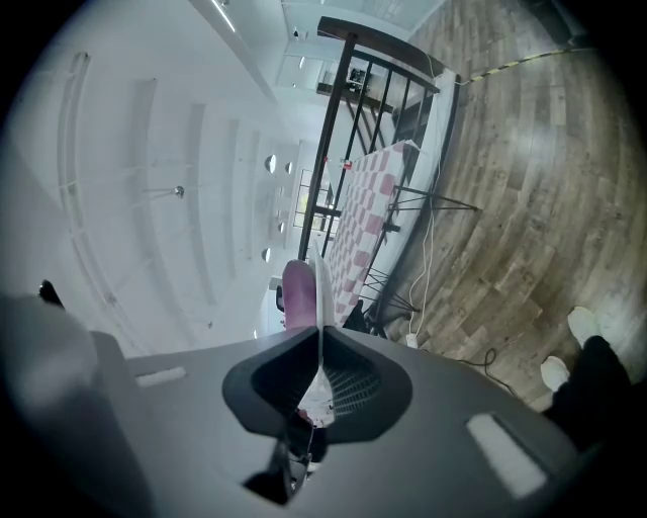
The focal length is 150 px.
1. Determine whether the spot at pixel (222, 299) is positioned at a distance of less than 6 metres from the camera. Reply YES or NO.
YES
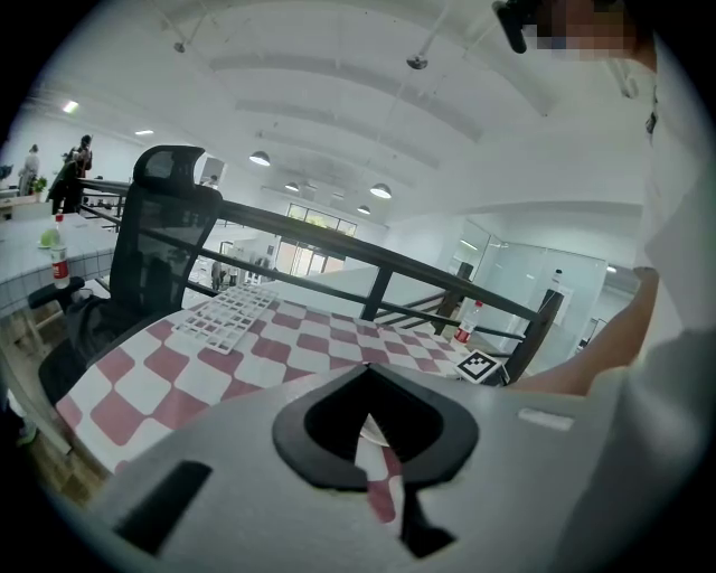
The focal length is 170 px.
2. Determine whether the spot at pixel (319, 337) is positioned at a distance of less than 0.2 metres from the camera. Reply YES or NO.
NO
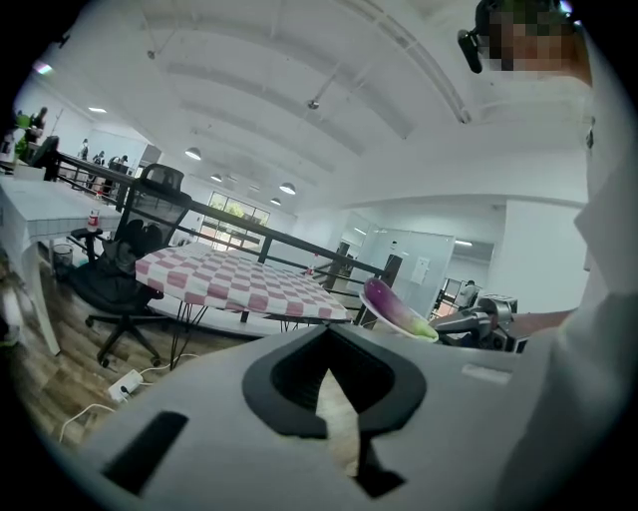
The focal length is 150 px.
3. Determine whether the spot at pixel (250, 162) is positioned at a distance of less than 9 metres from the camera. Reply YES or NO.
YES
